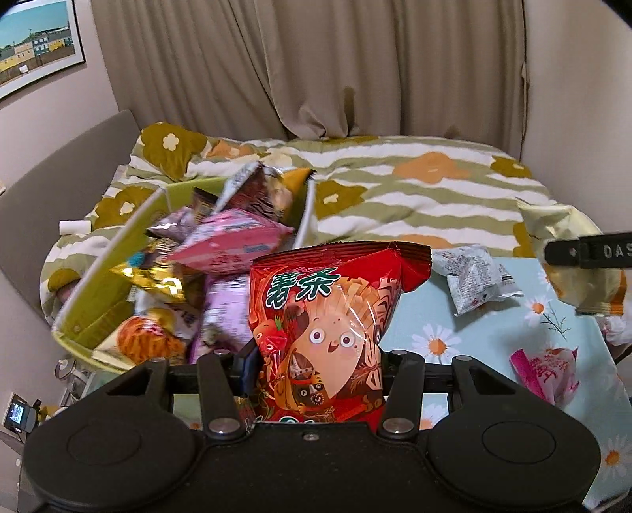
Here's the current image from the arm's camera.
Input: What depth would a depth sensor at the camera report for the light-blue daisy tablecloth at [434, 328]? [inches]
Output: 12.9
Input: Give the 3D distance separating the green box at [98, 291] and the grey-white small packet at [477, 280]. [inches]
Output: 17.8
Input: Estimate the distance between the camera and the pink wrapped snack at [548, 370]. [inches]
Output: 8.3
Input: How far is point [149, 88] away from the light-blue daisy tablecloth at [434, 328]? [inches]
Output: 66.7
